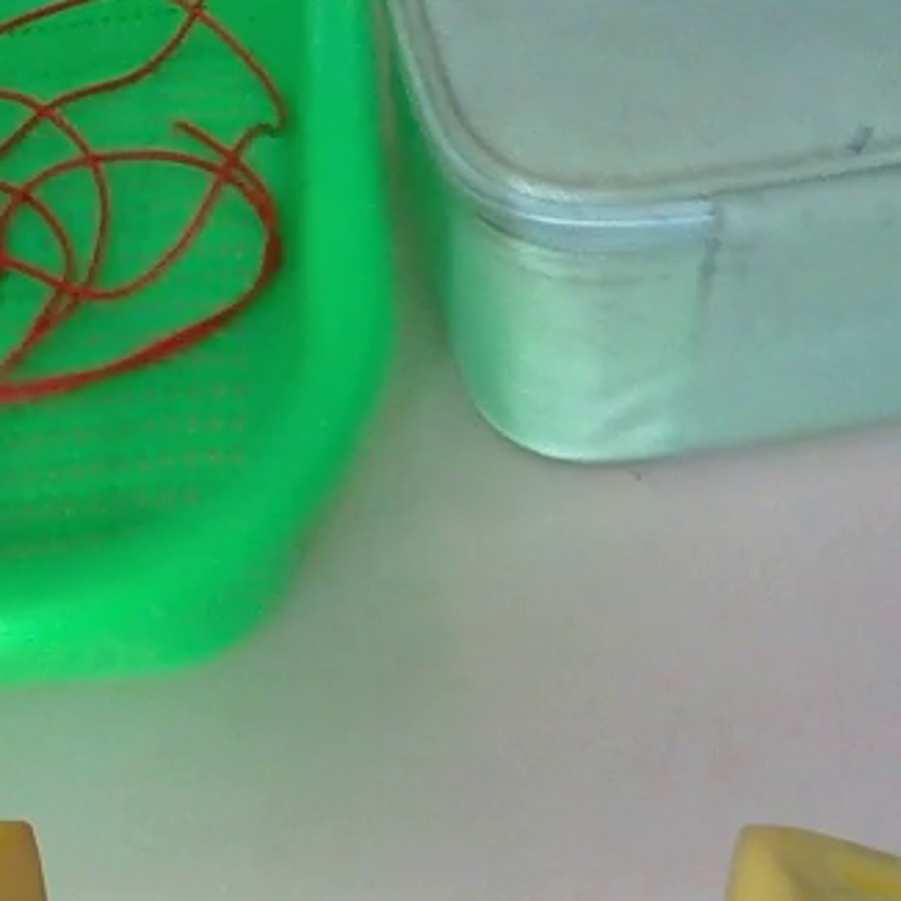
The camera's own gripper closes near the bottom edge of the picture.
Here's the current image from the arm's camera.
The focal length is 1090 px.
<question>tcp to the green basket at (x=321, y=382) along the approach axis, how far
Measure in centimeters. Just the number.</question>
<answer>11.2</answer>
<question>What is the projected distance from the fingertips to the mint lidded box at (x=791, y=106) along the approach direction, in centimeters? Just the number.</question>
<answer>17.2</answer>
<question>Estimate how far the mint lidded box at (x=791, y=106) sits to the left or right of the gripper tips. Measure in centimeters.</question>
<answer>8.6 right</answer>
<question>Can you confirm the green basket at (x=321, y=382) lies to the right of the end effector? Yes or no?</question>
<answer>no</answer>
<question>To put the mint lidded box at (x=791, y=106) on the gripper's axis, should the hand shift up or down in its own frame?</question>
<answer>up</answer>
